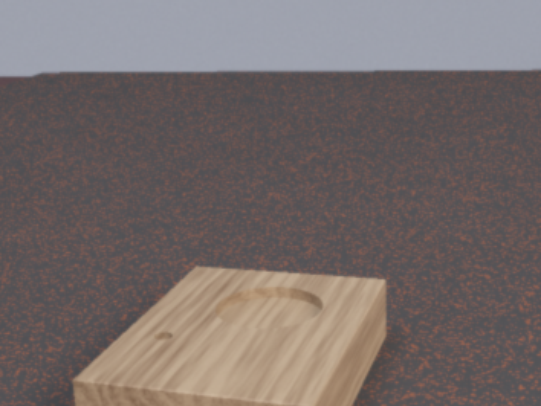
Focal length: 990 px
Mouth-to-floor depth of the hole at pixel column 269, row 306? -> 0.4 centimeters
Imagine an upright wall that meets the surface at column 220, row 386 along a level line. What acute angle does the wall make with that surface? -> 89°
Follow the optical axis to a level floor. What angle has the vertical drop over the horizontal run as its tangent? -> 16°
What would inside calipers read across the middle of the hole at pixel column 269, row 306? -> 3.4 centimeters
